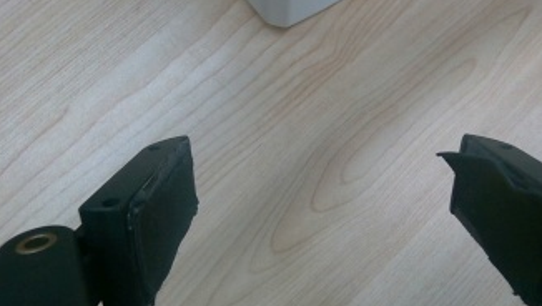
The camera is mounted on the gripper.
* **distance to the spot at column 50, row 15 minus distance to the spot at column 163, row 245:** 0.127 metres.
* **real distance the spot at column 195, row 122 to the spot at column 311, row 117:** 0.063 metres.
* **measured depth of the spot at column 369, row 34:** 0.205 metres.
* **depth at the spot at column 195, row 122:** 0.200 metres.
* **the spot at column 123, row 203 observed depth:** 0.073 metres.
* **camera-to-spot at column 311, row 117 distance:** 0.198 metres.
* **camera depth of the spot at column 354, row 93:** 0.200 metres.
